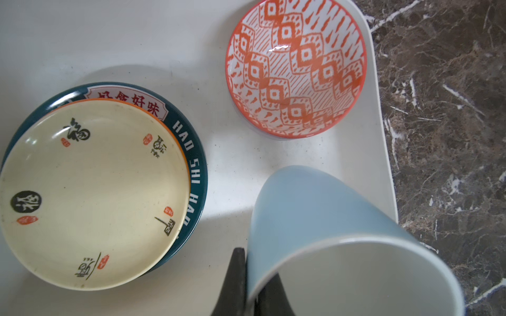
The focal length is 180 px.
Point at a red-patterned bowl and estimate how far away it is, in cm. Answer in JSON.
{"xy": [296, 68], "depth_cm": 19.3}
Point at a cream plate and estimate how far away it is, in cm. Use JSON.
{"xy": [90, 191], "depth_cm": 16.8}
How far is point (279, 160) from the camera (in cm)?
22.9
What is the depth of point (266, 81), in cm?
19.5
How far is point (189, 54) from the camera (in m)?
0.217
